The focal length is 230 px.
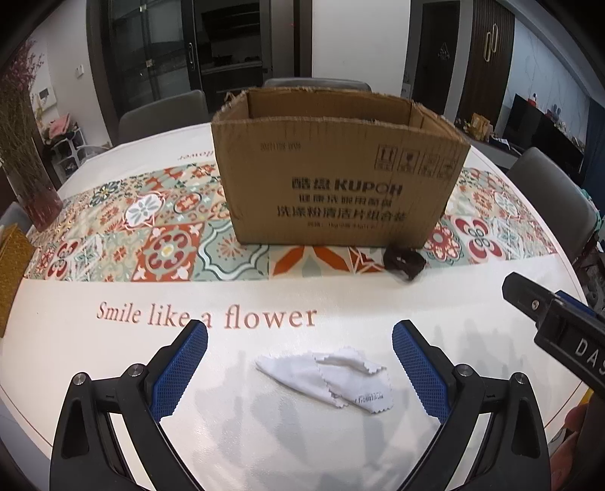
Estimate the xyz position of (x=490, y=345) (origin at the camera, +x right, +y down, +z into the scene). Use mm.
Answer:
(216, 101, 183)

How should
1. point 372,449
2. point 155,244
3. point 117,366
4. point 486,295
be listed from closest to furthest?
point 372,449
point 117,366
point 486,295
point 155,244

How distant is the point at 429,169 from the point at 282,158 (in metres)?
0.132

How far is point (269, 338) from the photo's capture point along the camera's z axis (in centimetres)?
20.5

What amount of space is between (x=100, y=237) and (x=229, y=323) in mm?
307

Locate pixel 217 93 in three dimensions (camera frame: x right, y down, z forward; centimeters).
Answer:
(-118.5, -235.9, 259.7)

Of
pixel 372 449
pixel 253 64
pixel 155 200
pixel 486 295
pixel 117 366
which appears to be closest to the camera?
pixel 372 449

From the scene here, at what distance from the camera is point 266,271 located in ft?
0.829

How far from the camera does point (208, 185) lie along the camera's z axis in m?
0.365

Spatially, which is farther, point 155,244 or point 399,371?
point 155,244

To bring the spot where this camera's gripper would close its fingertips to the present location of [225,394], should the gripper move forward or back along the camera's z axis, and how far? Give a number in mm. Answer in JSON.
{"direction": "forward", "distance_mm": 39}

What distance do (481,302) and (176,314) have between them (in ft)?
1.165

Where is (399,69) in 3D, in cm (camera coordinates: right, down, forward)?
(62.9, -118.9, 101.2)

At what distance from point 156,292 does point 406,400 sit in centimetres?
28.4

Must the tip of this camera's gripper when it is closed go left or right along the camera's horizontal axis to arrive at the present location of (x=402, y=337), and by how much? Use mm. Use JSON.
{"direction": "right", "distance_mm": 49}

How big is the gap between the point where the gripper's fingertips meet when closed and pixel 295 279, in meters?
0.116

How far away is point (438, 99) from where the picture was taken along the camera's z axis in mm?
2051

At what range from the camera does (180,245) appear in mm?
277

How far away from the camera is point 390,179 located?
0.190 meters

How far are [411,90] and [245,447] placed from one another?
4.067 m

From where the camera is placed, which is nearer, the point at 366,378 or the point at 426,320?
the point at 366,378

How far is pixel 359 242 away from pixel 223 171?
16.7cm

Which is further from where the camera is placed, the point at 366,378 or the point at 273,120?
the point at 366,378

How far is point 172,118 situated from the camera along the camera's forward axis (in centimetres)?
59.9

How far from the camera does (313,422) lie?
15.6 cm

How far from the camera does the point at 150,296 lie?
229mm

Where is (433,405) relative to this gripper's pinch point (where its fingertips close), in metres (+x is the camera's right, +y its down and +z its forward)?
(0.049, 0.020, -0.069)
